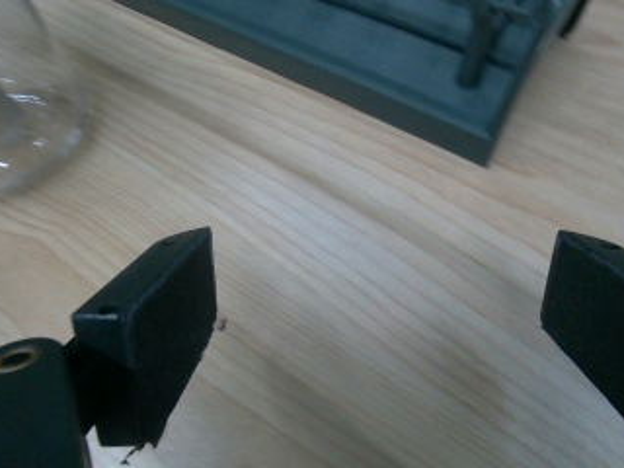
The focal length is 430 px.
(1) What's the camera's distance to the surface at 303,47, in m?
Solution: 0.169 metres
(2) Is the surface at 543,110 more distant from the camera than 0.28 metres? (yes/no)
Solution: no
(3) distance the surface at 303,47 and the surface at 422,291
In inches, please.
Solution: 4.2 inches
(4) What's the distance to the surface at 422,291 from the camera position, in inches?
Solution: 5.0 inches
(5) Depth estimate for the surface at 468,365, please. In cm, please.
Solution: 11.4 centimetres
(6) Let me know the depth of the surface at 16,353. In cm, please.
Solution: 6.3 centimetres
